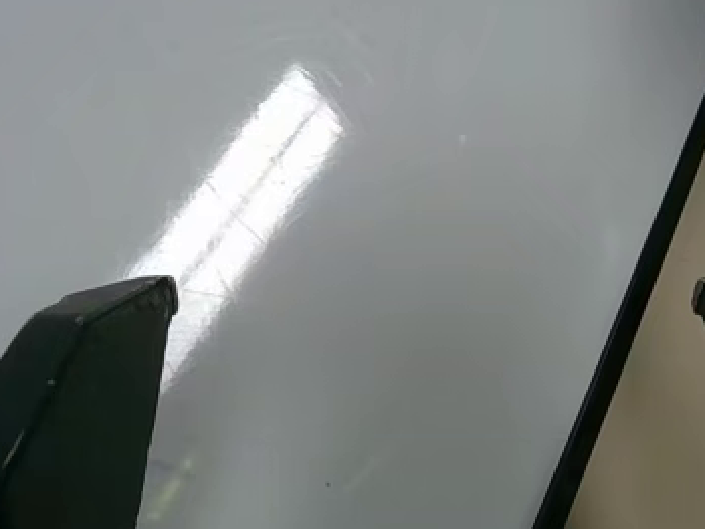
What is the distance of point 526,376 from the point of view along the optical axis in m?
0.137

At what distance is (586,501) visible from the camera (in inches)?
5.13

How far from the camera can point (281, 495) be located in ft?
0.396

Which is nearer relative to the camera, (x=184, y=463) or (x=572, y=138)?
(x=184, y=463)

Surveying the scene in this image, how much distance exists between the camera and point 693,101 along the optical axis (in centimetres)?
17.5

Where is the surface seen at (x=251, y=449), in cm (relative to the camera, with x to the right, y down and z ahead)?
(-1.5, 2.8, 12.2)

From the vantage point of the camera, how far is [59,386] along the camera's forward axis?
0.226ft

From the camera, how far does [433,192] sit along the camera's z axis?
0.149m

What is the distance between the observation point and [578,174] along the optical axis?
0.521 feet

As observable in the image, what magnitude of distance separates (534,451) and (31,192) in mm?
92

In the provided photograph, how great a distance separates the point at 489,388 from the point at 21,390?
85mm

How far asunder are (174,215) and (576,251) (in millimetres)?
75

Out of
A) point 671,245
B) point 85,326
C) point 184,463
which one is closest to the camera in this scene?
point 85,326

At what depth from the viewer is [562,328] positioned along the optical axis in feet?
0.470

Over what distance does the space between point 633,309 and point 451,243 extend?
37 mm

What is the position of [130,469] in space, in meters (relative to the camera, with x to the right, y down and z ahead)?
(-0.024, 0.022, 0.087)

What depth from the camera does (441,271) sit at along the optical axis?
0.142m

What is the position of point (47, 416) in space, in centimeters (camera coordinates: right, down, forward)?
(-2.5, 1.3, 6.7)

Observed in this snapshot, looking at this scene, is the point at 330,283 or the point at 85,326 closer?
the point at 85,326

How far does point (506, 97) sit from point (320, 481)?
8.6cm

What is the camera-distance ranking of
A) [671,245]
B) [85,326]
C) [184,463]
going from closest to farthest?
[85,326], [184,463], [671,245]

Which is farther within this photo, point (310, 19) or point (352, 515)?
point (310, 19)

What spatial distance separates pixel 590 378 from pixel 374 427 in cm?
4.1
